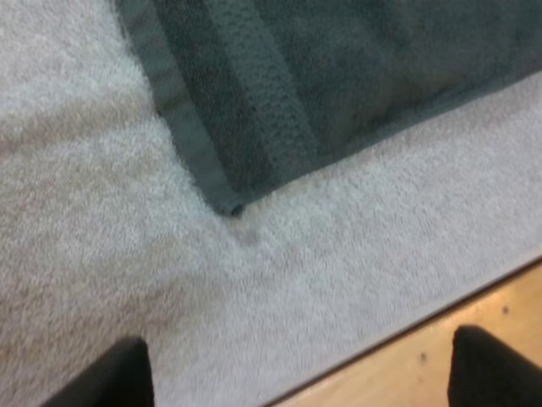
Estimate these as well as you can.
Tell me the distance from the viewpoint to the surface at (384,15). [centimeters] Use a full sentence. The surface at (384,15) lies at roughly 31.6 cm from the camera.
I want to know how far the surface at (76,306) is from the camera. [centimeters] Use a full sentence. In this image, the depth of the surface at (76,306) is roughly 26.5 cm.
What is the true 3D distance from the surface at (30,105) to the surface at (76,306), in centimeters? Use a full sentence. As the crow flies, the surface at (30,105) to the surface at (76,306) is 10.3 cm.
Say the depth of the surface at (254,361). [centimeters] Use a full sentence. As far as I can tell, the surface at (254,361) is 29.4 cm from the camera.
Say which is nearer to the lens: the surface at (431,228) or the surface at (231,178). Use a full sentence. Checking the surface at (431,228) against the surface at (231,178), the one with less depth is the surface at (231,178).
